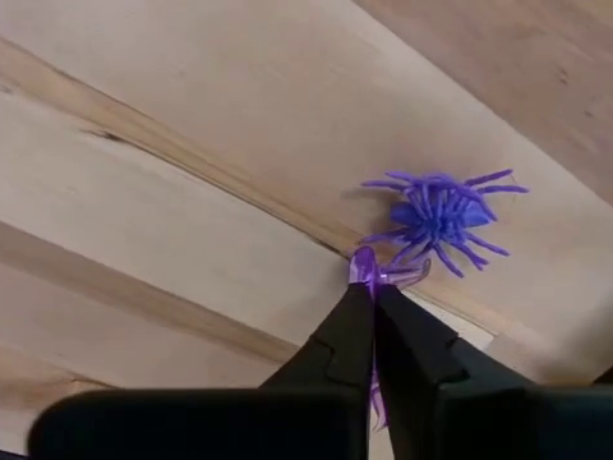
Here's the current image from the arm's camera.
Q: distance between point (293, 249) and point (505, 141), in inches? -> Best guess: 2.4 inches.
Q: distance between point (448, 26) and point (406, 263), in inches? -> Best guess: 2.4 inches.
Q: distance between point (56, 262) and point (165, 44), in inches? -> Best guess: 2.6 inches.
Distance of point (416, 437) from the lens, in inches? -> I'd say 2.6 inches.
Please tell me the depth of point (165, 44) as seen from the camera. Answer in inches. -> 3.4 inches or so.
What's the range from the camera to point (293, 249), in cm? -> 11.2 centimeters.
